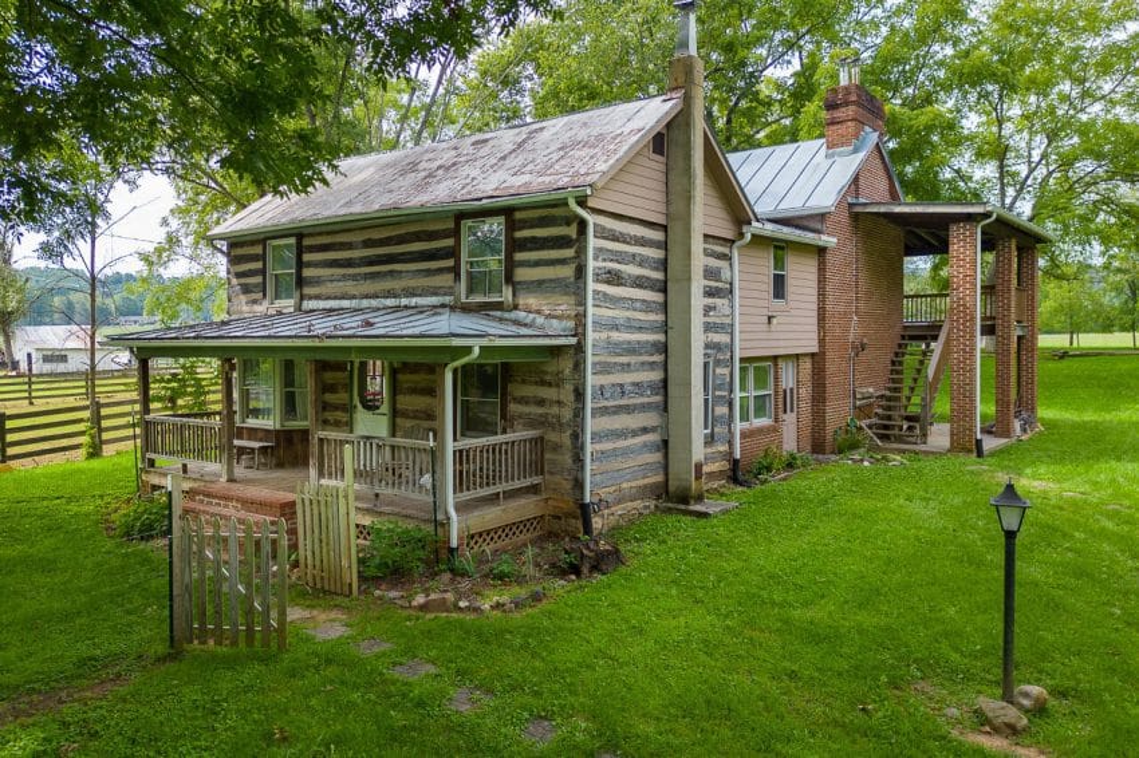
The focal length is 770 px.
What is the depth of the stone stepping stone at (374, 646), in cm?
760.9
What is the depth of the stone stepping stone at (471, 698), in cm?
646.5
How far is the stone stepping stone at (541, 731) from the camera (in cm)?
594.9
